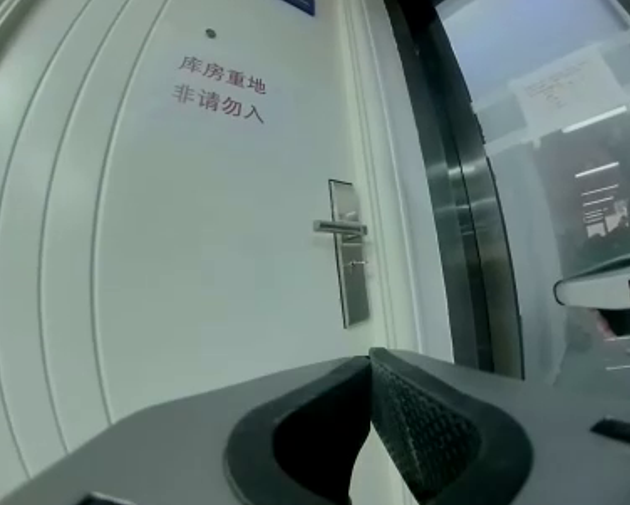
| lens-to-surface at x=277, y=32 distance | 0.551 metres. |
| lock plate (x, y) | x=349, y=255 |
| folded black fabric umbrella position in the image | Folded black fabric umbrella not visible. |
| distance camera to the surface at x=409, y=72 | 0.832 metres. |
